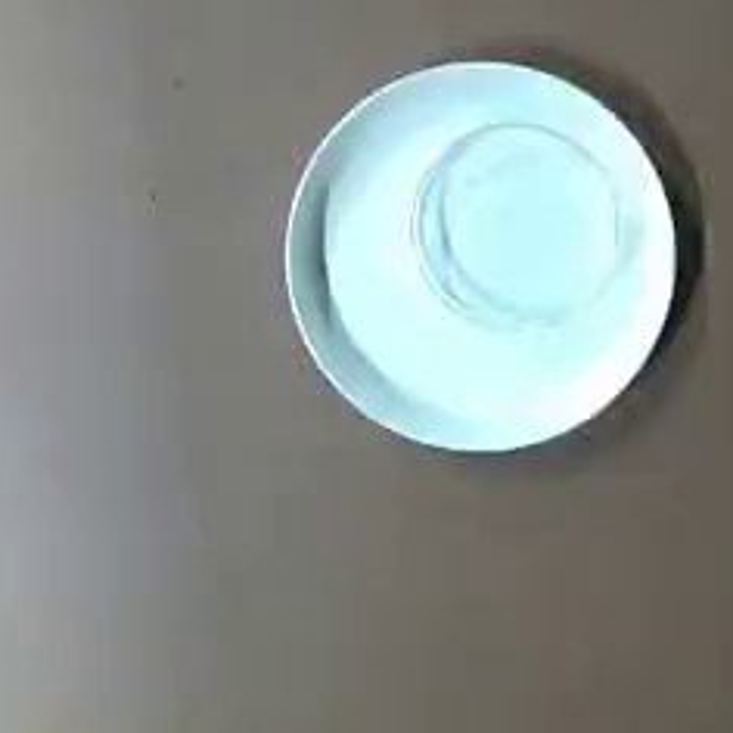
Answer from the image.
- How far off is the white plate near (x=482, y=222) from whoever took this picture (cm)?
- Approx. 58.1 centimetres
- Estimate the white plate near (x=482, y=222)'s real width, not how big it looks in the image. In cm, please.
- Approx. 18.5 centimetres
